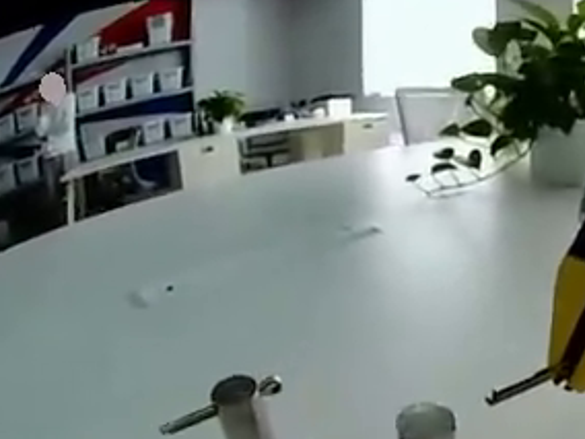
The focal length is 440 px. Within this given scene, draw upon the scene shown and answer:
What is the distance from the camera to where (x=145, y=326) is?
14.61 inches

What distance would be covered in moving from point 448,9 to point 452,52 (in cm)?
40.1

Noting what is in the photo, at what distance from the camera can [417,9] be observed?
356.3 cm

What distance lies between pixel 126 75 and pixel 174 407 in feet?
17.553

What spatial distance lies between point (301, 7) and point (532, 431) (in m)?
5.950

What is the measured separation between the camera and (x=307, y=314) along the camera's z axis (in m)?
0.343

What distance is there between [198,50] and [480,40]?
196.96 inches

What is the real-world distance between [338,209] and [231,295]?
0.921 ft

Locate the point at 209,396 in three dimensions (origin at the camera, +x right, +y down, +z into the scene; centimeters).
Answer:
(-5.8, 10.7, 25.9)

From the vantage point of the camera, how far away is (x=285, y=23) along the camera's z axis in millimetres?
5482

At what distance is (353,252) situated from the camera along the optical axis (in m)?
0.463

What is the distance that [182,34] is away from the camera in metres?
5.142

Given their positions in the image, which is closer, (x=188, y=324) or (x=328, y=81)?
(x=188, y=324)

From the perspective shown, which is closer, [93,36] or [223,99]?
[223,99]

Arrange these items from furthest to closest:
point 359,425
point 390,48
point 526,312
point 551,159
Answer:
point 390,48 > point 551,159 > point 526,312 > point 359,425

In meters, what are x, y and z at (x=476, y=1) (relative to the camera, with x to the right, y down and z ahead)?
(1.276, -1.787, 2.927)

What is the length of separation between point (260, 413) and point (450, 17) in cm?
375.0

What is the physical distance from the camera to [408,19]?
12.086ft

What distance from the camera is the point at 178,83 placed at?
16.641ft

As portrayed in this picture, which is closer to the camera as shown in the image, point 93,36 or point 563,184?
point 563,184

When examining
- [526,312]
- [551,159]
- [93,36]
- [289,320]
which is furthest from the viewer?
[93,36]

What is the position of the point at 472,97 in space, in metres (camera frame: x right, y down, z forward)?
(0.285, -0.213, 0.669)

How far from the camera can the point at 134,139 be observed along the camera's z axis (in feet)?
15.963
